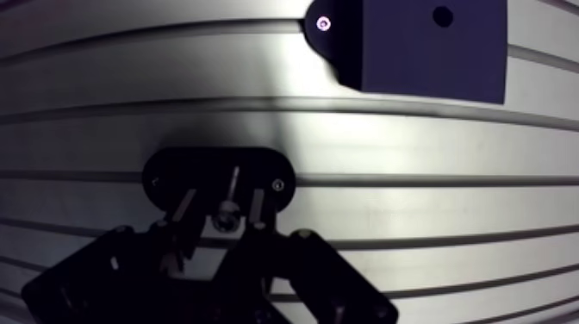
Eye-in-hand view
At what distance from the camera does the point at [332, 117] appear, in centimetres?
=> 20.6
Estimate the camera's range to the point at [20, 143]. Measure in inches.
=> 8.4
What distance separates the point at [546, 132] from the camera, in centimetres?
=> 20.3
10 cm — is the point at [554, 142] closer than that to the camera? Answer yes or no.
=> No.
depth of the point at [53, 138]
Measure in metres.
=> 0.213
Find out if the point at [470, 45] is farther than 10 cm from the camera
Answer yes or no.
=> Yes.
